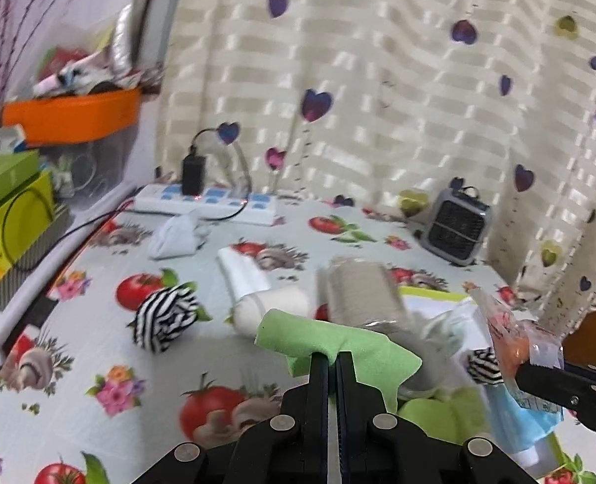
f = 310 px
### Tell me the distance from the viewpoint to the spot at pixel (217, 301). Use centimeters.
34.2 cm

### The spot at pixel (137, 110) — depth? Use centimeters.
52.7 cm

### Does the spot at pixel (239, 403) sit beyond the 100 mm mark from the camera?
yes

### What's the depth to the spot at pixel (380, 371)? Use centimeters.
12.2 cm

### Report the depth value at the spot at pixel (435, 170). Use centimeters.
61.2 cm

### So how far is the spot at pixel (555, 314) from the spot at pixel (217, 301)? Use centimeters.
108.0 cm

